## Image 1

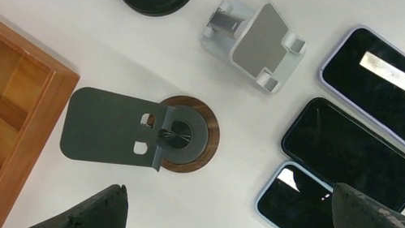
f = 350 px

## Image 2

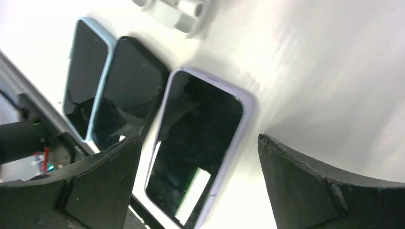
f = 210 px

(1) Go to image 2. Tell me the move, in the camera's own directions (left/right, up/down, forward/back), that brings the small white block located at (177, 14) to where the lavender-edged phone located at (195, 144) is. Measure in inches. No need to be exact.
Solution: 1 in to the right, 4 in down, 1 in forward
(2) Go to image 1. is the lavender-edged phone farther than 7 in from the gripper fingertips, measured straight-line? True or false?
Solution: true
